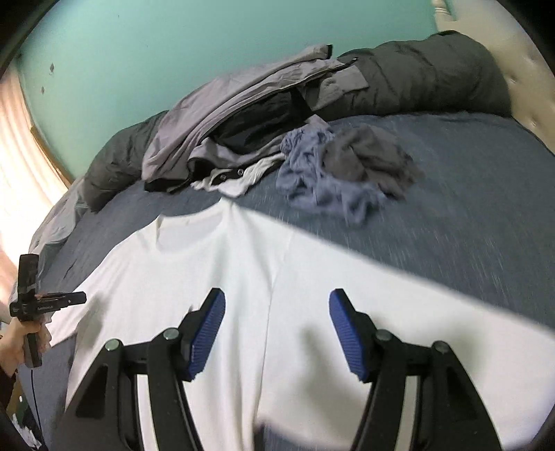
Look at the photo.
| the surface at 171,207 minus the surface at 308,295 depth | 25.1 centimetres. |
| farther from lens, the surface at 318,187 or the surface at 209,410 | The surface at 318,187. |
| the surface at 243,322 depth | 21.1 centimetres. |
